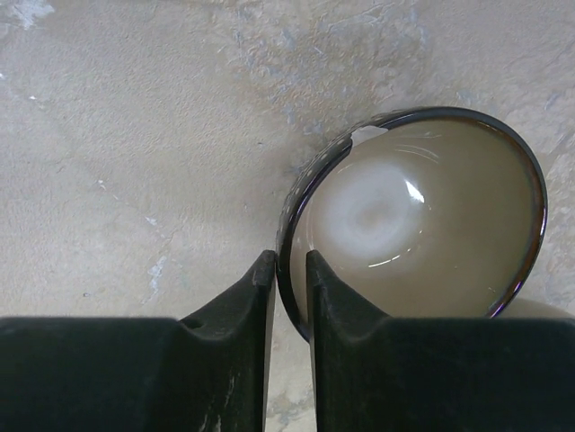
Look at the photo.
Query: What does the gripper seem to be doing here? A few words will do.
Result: Grasping a bowl by its rim
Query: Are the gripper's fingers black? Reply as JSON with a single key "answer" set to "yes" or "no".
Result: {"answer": "yes"}
Query: How distant is the spot at (304, 262) from the tan bowl at (422, 216)?
Result: 70 mm
Query: Less than 80 mm from the camera: is that where the spot at (217, 401) is? True or false?
Result: true
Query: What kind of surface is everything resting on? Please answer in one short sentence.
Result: It is a smooth, mottled grey surface that looks like worn concrete or stone.
Query: how far away is the tan bowl at (422, 216) from the camera in this shot
Result: 183 mm
